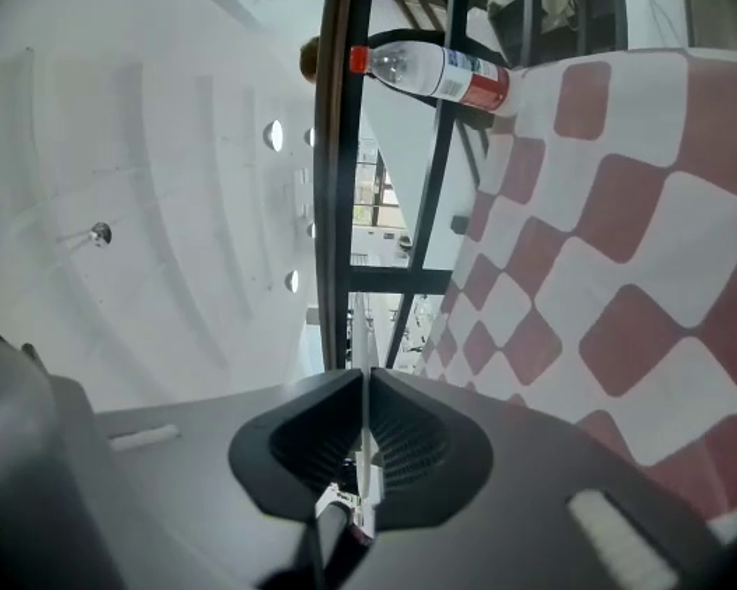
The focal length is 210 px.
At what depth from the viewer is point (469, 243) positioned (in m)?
0.371

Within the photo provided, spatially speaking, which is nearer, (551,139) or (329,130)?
(551,139)

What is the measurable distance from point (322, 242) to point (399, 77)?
0.347 metres

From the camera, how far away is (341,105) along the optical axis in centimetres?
29.3

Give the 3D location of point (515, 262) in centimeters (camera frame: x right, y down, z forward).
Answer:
(20.0, -4.1, 25.3)

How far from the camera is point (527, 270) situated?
0.230 metres

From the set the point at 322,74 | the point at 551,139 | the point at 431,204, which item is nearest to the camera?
the point at 551,139

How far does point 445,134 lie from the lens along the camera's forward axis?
0.336 metres

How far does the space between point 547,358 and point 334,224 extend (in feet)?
1.410

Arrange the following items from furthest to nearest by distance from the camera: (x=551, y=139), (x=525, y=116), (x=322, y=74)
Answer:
(x=322, y=74) → (x=525, y=116) → (x=551, y=139)

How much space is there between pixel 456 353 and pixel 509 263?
223mm

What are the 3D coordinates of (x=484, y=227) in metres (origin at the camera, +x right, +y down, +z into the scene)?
(0.195, -0.110, 0.318)

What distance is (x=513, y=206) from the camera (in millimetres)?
244

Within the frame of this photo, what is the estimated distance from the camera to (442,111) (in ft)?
1.006

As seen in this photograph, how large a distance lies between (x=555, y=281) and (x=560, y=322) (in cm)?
4.4

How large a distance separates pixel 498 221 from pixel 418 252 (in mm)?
239

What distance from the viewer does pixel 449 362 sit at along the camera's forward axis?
0.445 meters

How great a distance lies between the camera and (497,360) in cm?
29.0

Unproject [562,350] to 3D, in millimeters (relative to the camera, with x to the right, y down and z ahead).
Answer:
(204, 64, 177)

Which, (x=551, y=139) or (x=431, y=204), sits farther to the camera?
(x=431, y=204)

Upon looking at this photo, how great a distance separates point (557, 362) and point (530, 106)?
317 millimetres

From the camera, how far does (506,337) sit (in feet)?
0.892

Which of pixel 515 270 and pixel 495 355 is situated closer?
pixel 515 270
